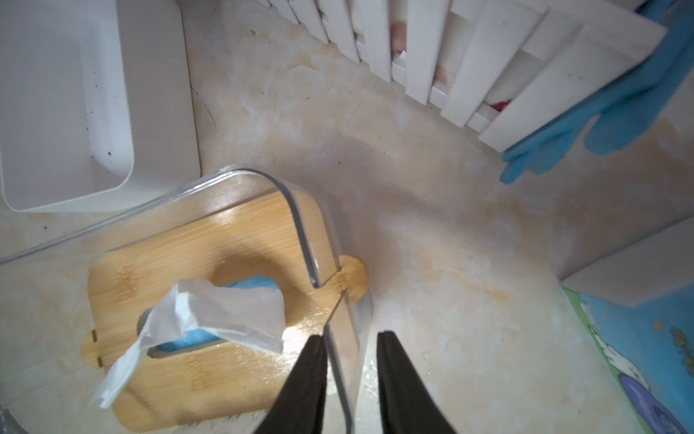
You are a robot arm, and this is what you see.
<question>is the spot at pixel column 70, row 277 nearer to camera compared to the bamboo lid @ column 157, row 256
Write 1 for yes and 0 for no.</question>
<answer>0</answer>
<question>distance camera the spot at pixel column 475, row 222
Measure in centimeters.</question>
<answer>18.1 cm</answer>
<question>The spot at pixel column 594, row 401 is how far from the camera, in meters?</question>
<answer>0.166 m</answer>
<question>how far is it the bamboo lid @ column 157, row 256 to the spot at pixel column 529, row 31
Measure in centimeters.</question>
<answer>22.6 cm</answer>
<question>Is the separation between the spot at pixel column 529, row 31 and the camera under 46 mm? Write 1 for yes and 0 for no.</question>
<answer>0</answer>
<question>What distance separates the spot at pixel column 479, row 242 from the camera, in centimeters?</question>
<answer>18.0 cm</answer>
